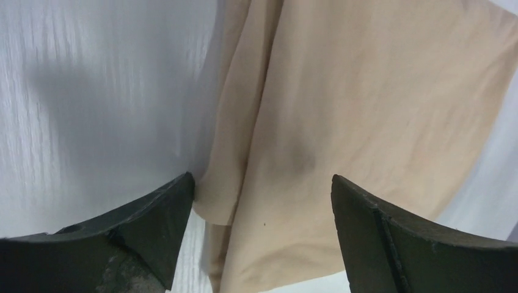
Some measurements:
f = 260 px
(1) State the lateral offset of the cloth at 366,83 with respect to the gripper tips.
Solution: 2.9 inches to the right.
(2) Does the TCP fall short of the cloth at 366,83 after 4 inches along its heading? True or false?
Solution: False.
